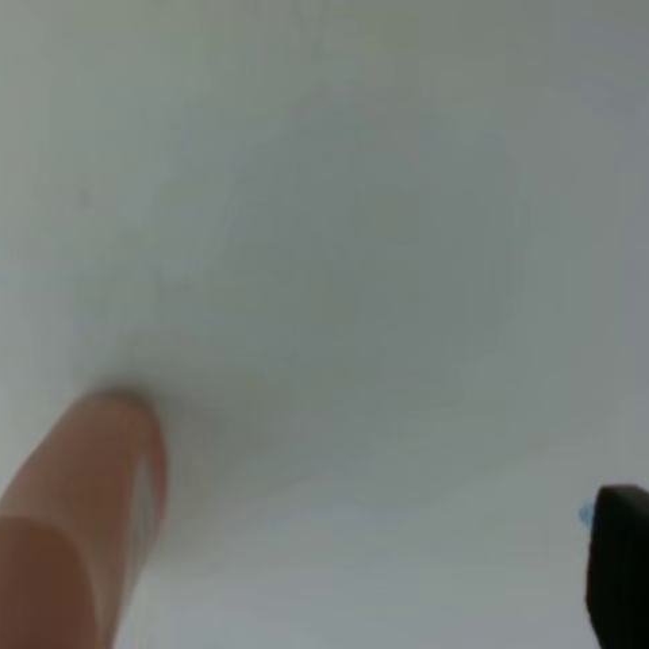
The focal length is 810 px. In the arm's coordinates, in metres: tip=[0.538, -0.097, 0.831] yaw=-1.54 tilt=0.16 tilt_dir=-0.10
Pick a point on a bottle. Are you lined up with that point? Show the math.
Bottle: pixel (52, 567)
Going straight down, the gripper lands at: (254, 357)
Offset right in the image ≈ -0.040 m
Offset up in the image ≈ -0.019 m
Image right, in the arm's axes = (cos(yaw), sin(yaw)) = (cos(-1.54), sin(-1.54)) = (0.031, -1.000)
Image up, in the arm's axes = (-sin(yaw), cos(yaw)) = (1.000, 0.031)
Move = offset right · image right + offset up · image up = -0.040 · (0.031, -1.000) + (-0.019) · (1.000, 0.031) = (-0.020, 0.039) m
New position = tip + move = (0.538, -0.097) + (-0.020, 0.039) = (0.518, -0.058) m
Distance to move = √((-0.020)² + 0.039²) = 0.044 m
Lined up (within 0.02 m)? 0.044 ≥ 0.02, so no
